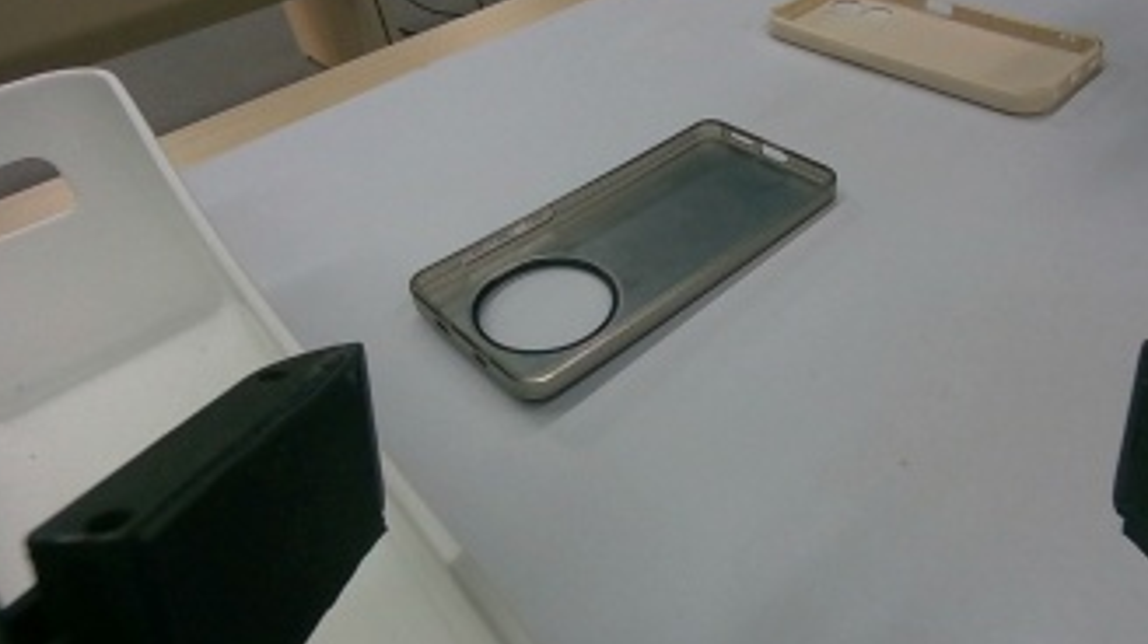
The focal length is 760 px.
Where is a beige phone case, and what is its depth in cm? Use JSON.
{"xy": [992, 57], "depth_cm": 40.2}
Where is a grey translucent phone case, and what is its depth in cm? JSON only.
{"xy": [694, 208], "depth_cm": 32.2}
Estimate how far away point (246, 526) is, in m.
0.07
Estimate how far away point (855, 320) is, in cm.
26.8
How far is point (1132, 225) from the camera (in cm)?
29.7
